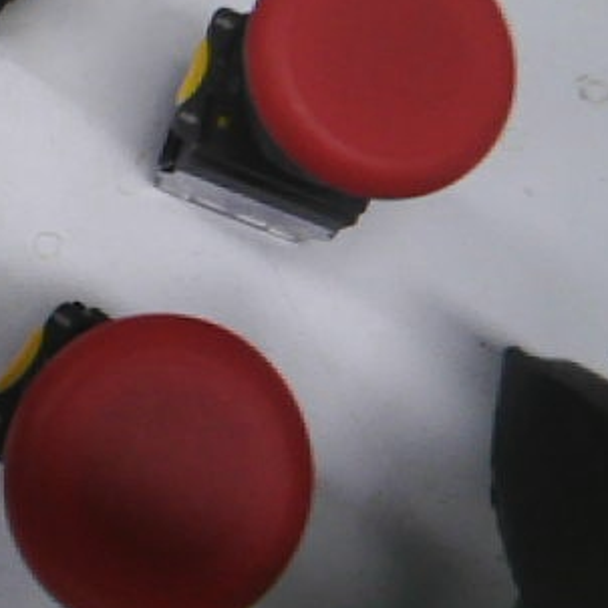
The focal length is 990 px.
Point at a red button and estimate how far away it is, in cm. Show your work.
Position in the image: (158, 458)
Edge pixels: (5, 476), (311, 476)
Size in pixels = 311 − 5 = 306 px
Actual size ≈ 3.8 cm
Depth = focal length × actual size / size in pixels = 990 × 3.8 / 306 = 12.3 cm
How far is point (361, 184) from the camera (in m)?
0.134
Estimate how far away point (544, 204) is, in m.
0.219
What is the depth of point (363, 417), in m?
0.204
